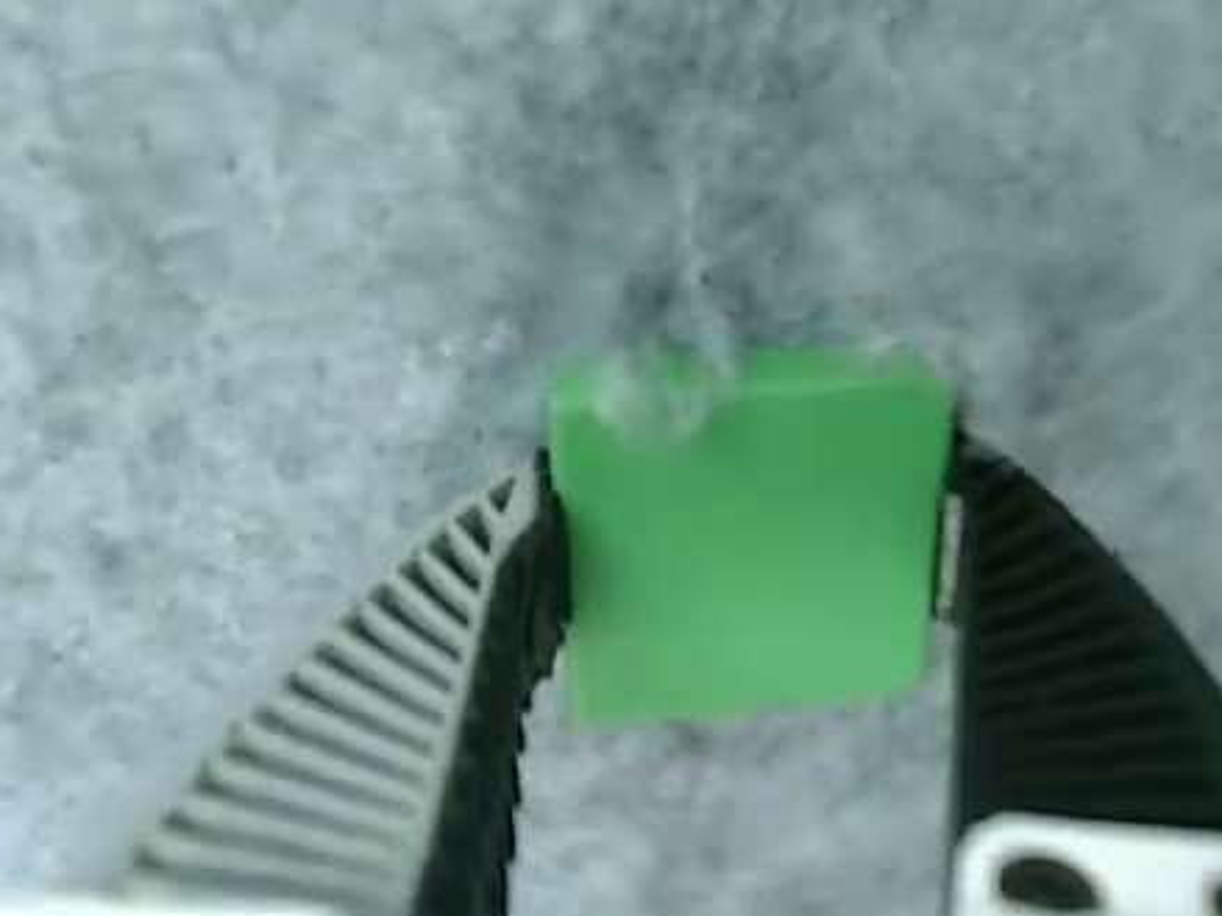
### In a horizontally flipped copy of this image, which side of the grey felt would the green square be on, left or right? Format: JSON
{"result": "left"}

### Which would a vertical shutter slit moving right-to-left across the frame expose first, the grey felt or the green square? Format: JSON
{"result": "the green square"}

